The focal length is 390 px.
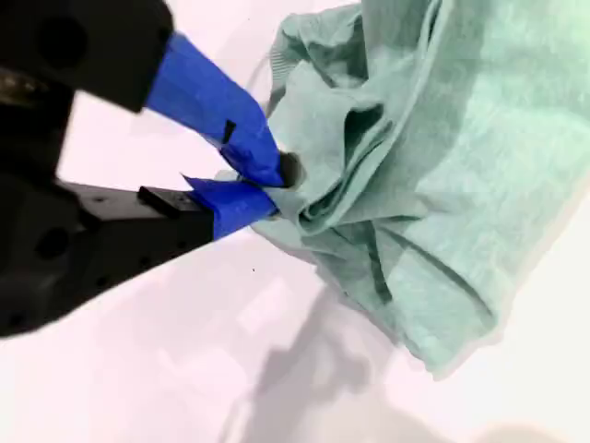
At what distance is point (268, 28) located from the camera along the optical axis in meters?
0.215

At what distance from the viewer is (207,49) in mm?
246
